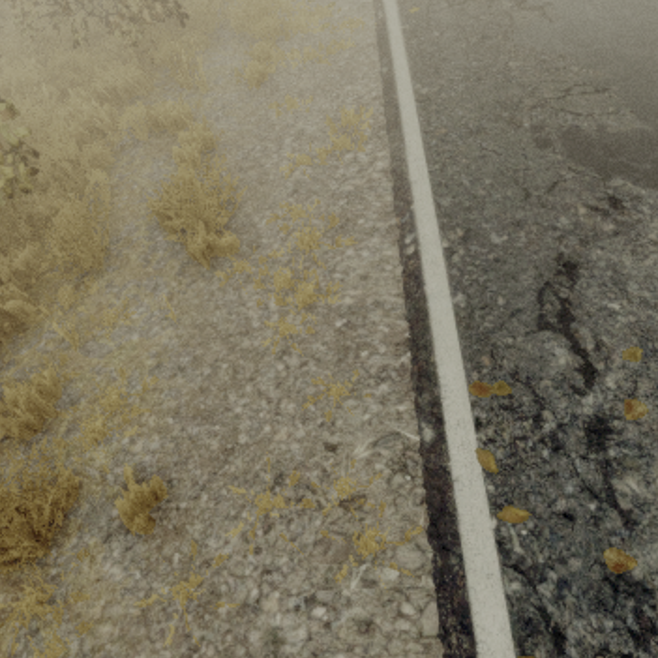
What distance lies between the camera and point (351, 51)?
25.0 ft

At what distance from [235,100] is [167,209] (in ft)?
8.41

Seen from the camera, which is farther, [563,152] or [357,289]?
[563,152]

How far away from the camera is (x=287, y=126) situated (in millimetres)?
6655

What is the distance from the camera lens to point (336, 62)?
7518 mm

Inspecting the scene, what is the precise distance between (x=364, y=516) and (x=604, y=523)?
1.25 metres

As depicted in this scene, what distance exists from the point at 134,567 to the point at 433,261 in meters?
2.89

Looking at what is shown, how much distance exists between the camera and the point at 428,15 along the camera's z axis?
762 centimetres

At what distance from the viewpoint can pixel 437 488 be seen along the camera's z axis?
11.7ft

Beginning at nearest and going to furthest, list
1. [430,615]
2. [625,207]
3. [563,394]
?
[430,615], [563,394], [625,207]

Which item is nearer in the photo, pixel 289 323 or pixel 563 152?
pixel 289 323

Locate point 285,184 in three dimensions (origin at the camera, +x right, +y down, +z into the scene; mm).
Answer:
(-443, -1483, 5909)

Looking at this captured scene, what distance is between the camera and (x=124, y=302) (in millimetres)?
5091

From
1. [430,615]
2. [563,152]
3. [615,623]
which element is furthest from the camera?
[563,152]

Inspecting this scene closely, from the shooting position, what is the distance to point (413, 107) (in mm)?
6185

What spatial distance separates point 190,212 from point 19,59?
6.49 meters

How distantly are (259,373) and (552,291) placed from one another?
2.14m

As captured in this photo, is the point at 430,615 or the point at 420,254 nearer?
the point at 430,615

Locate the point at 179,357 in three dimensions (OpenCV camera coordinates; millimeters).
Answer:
(-1160, 188, 4645)

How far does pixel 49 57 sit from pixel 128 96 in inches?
90.1

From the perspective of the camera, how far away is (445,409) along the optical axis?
3834mm

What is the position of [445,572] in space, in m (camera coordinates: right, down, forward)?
(0.59, 1.22, 3.30)

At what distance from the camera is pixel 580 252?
14.4ft
